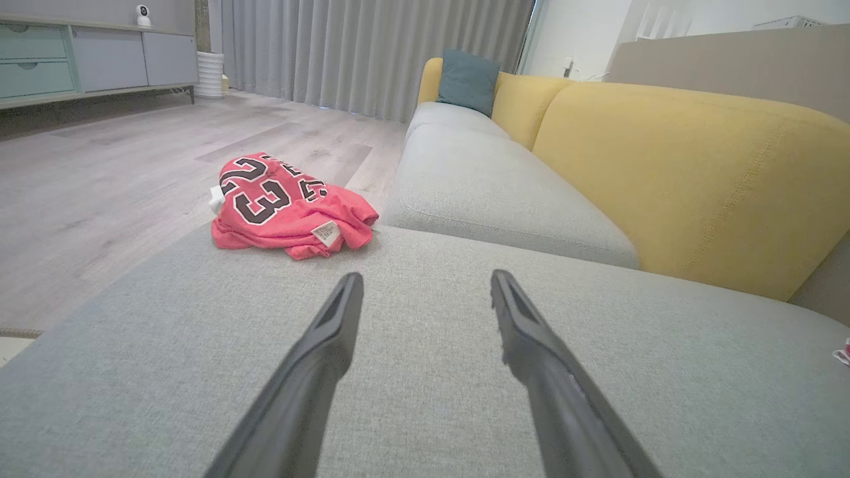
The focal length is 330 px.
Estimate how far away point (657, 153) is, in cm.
75.8
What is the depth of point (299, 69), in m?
3.337
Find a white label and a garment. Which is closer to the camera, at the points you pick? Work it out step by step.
White label: at (326, 231), depth ≈ 35.5 cm
Garment: at (281, 203), depth ≈ 40.5 cm
Comparison: 35.5 < 40.5
Answer: white label
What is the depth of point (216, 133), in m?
1.957
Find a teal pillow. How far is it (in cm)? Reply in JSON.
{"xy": [470, 72], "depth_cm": 253.9}
